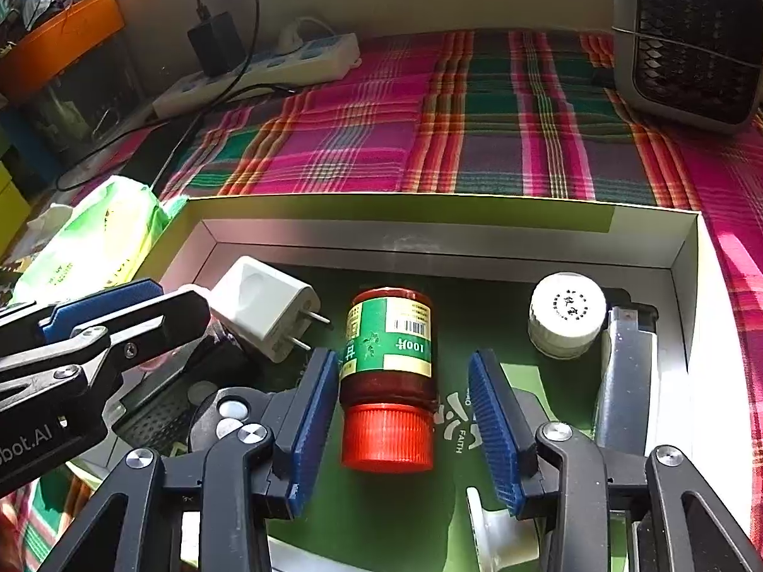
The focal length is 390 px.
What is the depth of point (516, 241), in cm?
15.3
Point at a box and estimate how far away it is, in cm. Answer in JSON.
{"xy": [683, 279], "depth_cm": 12.8}
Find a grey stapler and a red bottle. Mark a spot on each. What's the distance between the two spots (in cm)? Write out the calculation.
Grey stapler: at (627, 380), depth ~ 11.0 cm
Red bottle: at (388, 374), depth ~ 10.9 cm
Difference in the image plane ~ 8.0 cm
Depth difference = 11.0 - 10.9 = 0.1 cm
Distance = sqrt(difference in the image plane**2 + depth difference**2) = sqrt(8.0**2 + 0.1**2) = 8.0 cm
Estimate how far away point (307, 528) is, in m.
0.11
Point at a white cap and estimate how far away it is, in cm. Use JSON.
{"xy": [565, 313], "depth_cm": 12.2}
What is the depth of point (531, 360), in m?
0.13
